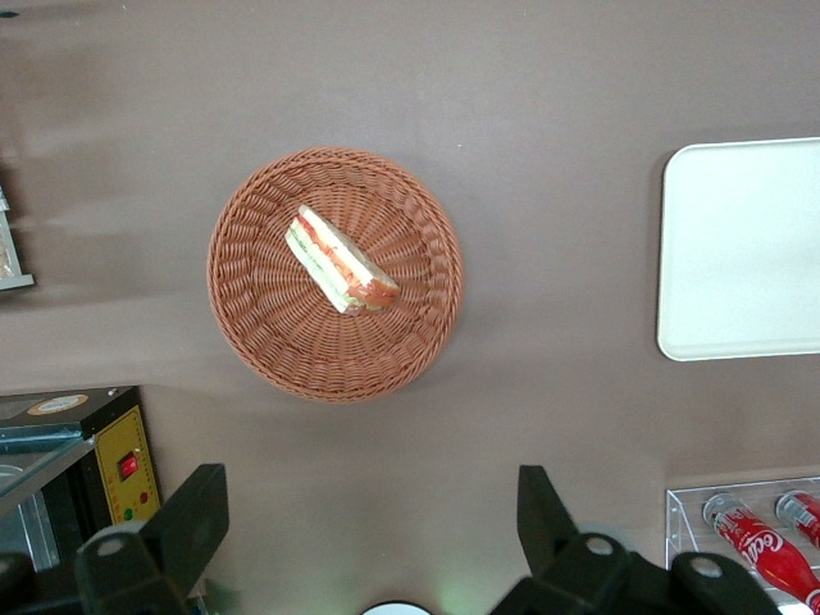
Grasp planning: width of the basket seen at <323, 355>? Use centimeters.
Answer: Something like 29.0 centimeters.
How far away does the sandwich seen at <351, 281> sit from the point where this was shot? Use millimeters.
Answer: It's 499 millimeters away.
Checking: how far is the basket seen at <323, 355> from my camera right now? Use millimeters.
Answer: Roughly 627 millimeters.
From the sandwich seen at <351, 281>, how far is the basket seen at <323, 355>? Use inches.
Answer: My estimate is 6.4 inches.
